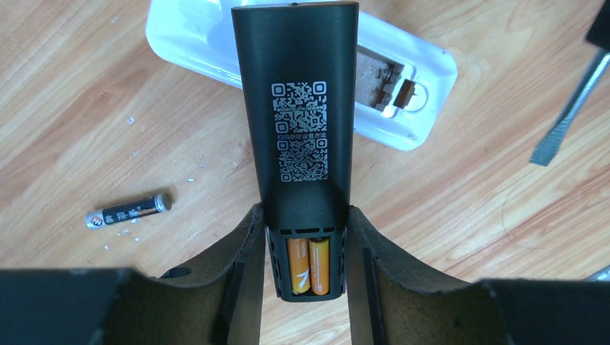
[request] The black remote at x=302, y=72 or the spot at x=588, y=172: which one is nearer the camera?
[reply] The black remote at x=302, y=72
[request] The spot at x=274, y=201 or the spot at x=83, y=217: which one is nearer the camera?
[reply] The spot at x=274, y=201
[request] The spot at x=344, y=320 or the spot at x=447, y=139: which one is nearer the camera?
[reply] The spot at x=447, y=139
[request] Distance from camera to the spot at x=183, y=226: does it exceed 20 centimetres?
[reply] No
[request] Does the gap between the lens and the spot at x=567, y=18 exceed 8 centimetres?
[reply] Yes
